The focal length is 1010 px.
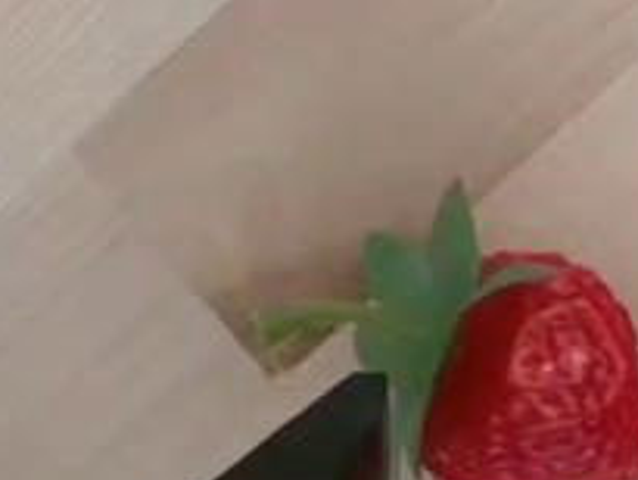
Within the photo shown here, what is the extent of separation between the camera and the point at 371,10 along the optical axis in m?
0.145

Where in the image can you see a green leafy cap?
(412, 313)

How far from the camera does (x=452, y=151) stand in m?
0.142

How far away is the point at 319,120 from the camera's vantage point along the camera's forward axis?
0.479ft

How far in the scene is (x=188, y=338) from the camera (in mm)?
149

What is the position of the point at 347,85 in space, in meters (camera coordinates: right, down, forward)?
(0.004, -0.022, 0.145)

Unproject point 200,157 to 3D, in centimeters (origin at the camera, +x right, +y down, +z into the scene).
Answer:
(-1.7, -1.2, 15.0)

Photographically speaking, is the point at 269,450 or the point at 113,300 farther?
the point at 113,300

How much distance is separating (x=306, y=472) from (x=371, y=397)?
1.9 centimetres

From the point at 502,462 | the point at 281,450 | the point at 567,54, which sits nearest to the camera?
the point at 281,450

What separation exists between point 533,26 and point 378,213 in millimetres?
34

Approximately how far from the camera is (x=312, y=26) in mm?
147

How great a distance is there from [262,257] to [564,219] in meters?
0.044

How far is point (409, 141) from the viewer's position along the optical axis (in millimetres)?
143

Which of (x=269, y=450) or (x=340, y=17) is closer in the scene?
(x=269, y=450)

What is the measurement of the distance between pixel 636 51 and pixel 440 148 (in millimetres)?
31

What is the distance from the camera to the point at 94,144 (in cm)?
15.3

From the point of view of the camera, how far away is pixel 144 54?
152 millimetres
